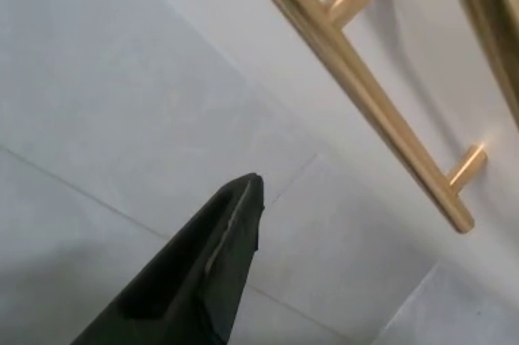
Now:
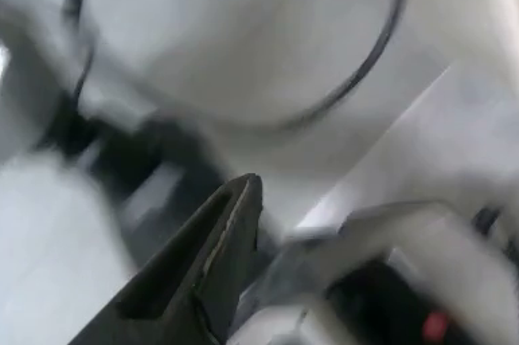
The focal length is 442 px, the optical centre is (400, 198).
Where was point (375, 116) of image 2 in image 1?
[362, 323]
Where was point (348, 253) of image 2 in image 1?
out of view
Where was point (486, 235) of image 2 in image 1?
out of view
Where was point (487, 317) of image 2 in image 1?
out of view
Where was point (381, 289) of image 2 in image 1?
out of view
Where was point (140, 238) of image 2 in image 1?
out of view
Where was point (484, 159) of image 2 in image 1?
out of view
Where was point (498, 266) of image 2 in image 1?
out of view
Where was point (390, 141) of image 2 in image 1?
out of view
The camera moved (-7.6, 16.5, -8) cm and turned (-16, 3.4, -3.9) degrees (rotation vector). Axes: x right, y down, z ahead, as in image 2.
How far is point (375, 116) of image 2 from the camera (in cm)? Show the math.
Same point in image 1: (362, 323)
Lens distortion: small
Without the rotation = (362, 323) rotated by (16, -3.4, 3.9) degrees = (333, 193)
Parallax in y = 193 - 116 = 77 px
Pixels from centre = 193 - 198 = -5 px
Depth = (focal length · move down - pixels from centre · move ahead) / parallax = (442 · 16.5 - (-5) · (-8)) / 77 = (7293 - 40) / 77 = 7253 / 77 = 94.2 cm
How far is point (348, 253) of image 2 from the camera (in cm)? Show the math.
Same point in image 1: out of view, so can't triangulate
Depth ≈ 63.8 cm
